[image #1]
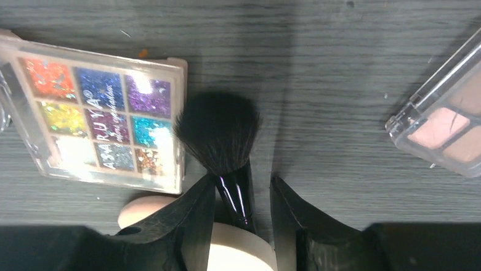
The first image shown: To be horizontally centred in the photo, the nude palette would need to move right.
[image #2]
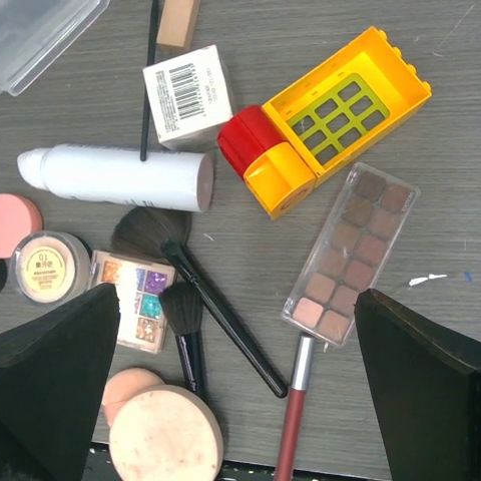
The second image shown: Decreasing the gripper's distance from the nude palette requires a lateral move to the right.
